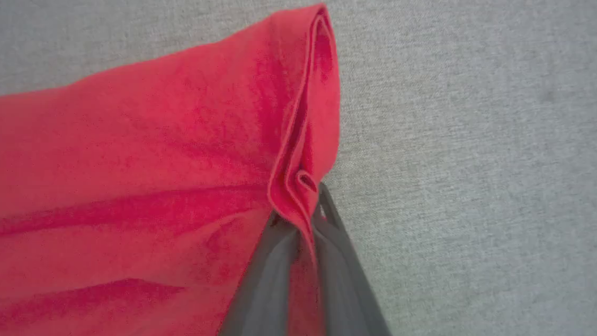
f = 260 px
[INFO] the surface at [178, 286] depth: 10.9cm
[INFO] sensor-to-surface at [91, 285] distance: 10.5cm
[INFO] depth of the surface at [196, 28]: 12.3cm
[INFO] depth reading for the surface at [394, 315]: 11.6cm
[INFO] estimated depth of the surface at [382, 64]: 12.2cm
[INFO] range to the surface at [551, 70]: 12.2cm
